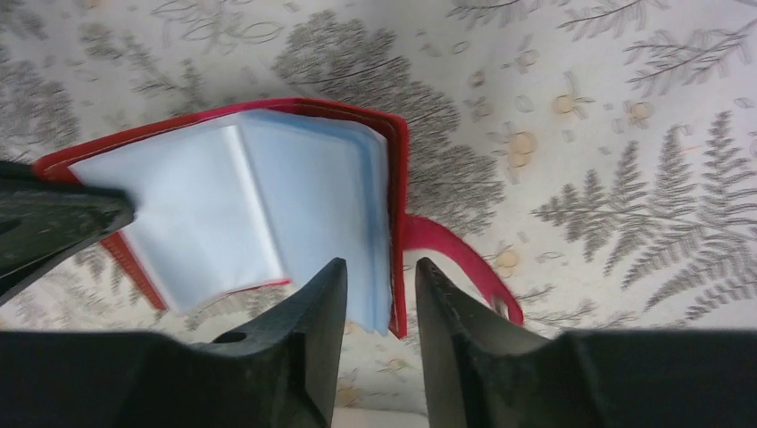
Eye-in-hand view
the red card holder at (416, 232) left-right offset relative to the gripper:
right: 0.7 inches
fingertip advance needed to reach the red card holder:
1.4 inches
